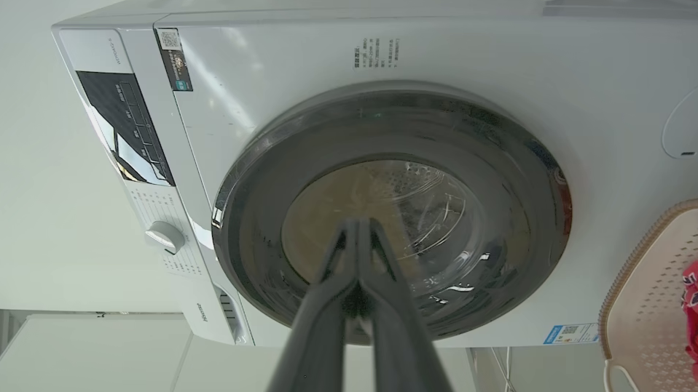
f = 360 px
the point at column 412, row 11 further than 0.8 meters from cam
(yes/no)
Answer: No.
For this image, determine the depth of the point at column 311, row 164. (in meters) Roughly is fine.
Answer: 0.43 meters.
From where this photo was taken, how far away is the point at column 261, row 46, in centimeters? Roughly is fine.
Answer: 38 centimeters.
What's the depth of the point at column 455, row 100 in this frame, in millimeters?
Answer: 364 millimeters.
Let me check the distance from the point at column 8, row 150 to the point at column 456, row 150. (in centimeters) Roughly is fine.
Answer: 141 centimeters.
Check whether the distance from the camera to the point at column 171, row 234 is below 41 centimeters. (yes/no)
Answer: No.
